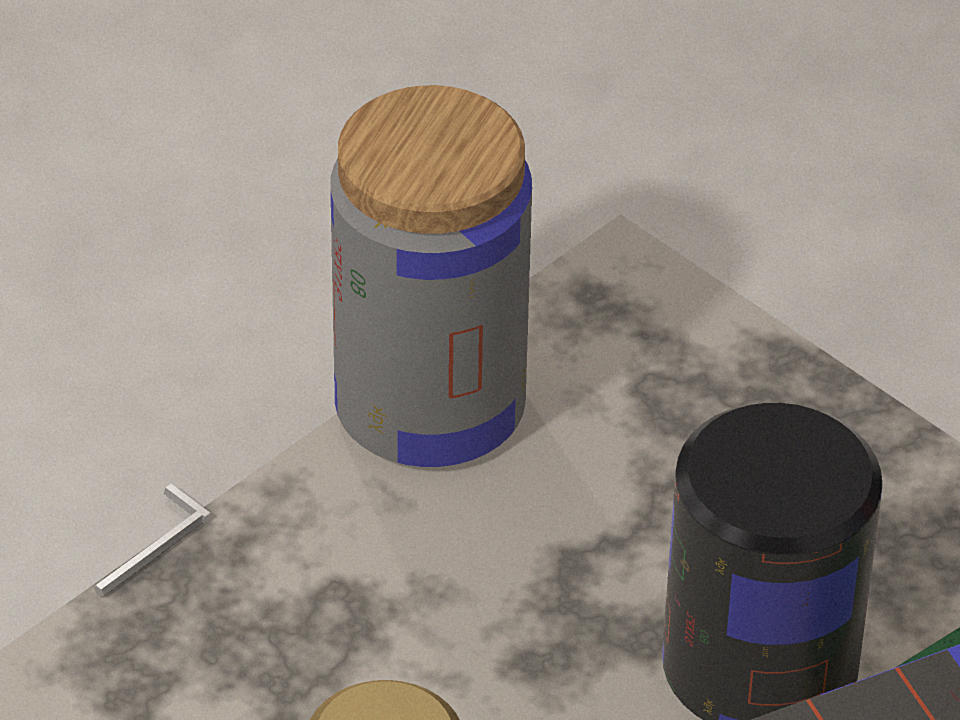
Camera-to-hex key @ (x=161, y=543) range, in m? Reply in plain English.
I'd say 1.48 m.
Compute the depth of the can @ (x=768, y=560) in camera coordinates. Report lengths in m. Reply in plain English.
Close to 1.35 m.
Using depth, how far is the jar @ (x=430, y=275) from the can @ (x=768, y=560), in m? Reply in plain English.
About 0.18 m apart.
Estimate the distance that separates the point at (x=411, y=223) and the hex key @ (x=161, y=543). Report lengths in m. Reply in plain English.
Somewhere around 0.17 m.
closest to cam between the point at (x=770, y=418) and the point at (x=912, y=255)? Reply in plain English.
The nearer one is the point at (x=770, y=418).
